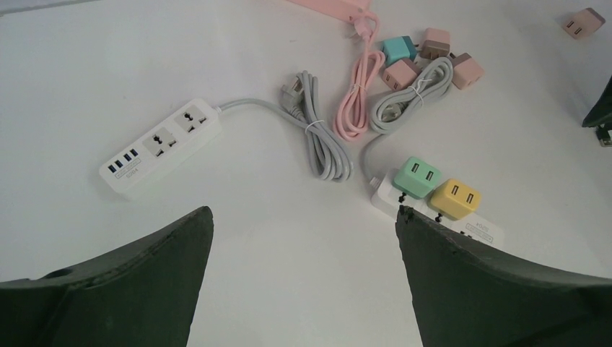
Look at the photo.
Knock the yellow plug at <455, 198> into the white power strip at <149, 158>: which way does the white power strip go on camera, right or left?
Answer:
Left.
Seen from the camera, would moving rightward make the gripper's sideways miss of the yellow plug at <455, 198> worse?
Answer:
No.
If x were measured rightward from the left edge, which of the white power strip and the image centre would have the higher x, the object or the centre?
Answer:
The centre.
Which side of centre, right or left, is the only one the green plug at <417, 177> is present in?
Answer:
Right.
